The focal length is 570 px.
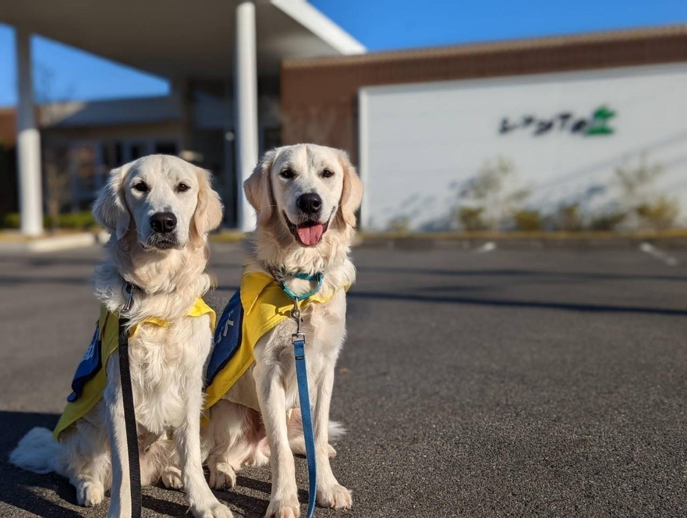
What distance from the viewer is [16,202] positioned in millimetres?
27031

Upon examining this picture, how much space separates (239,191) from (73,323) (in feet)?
37.4

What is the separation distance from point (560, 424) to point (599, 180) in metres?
16.3

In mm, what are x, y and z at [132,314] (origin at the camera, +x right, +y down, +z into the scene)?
(-943, 246, 2555)

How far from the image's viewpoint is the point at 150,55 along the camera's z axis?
21.8 metres

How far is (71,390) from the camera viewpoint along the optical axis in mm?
4652

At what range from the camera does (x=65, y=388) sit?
4.67 meters

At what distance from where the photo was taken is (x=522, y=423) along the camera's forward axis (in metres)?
3.57

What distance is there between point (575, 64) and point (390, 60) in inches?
232

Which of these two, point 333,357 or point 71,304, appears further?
point 71,304

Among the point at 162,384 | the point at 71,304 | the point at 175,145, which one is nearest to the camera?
the point at 162,384

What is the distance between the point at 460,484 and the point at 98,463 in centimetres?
179

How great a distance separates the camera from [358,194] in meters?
3.10

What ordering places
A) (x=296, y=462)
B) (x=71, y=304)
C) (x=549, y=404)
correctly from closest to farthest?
(x=296, y=462)
(x=549, y=404)
(x=71, y=304)

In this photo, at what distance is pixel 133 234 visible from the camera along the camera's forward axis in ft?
8.84

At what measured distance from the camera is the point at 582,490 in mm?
2703

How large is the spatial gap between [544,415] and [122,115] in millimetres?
25630

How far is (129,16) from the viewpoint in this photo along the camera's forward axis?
17438 millimetres

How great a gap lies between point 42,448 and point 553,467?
9.13 feet

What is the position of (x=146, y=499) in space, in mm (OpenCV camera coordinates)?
(-965, 1181, 2799)

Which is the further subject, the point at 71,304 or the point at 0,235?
the point at 0,235

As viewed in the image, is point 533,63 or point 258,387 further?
point 533,63

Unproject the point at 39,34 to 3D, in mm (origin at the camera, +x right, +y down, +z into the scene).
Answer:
(-10126, -7462, 19000)
